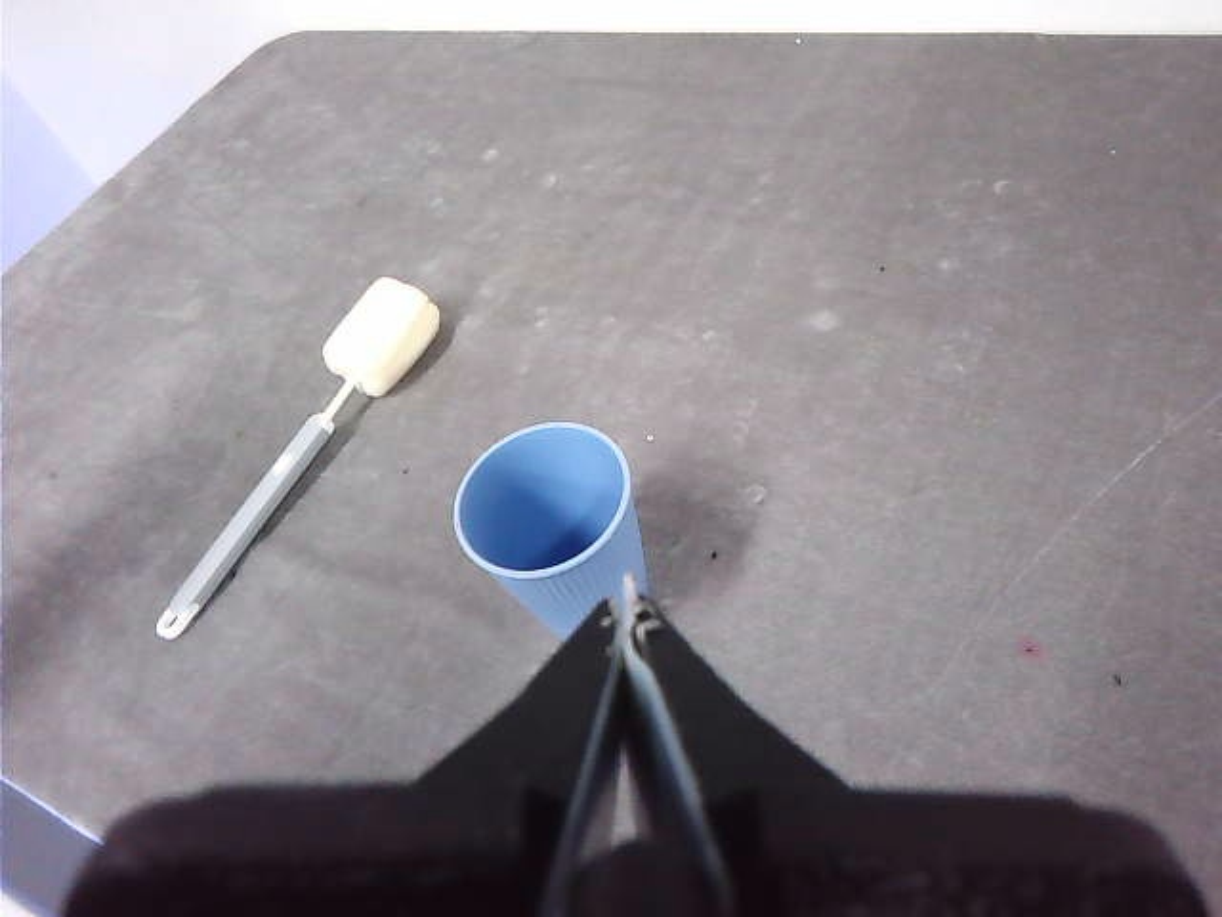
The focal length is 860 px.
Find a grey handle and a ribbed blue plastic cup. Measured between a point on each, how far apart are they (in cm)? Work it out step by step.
Grey handle: at (316, 430), depth: about 58.4 cm
Ribbed blue plastic cup: at (545, 514), depth: about 44.2 cm
Offset in the image plane: about 17.5 cm
Depth offset = 58.4 - 44.2 = 14.2 cm
Total distance = sqrt(offset in the image plane^2 + depth offset^2) = sqrt(17.5^2 + 14.2^2) = 22.5 cm
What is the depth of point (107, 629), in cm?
53.3
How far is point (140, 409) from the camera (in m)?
0.654
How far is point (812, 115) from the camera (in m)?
0.686
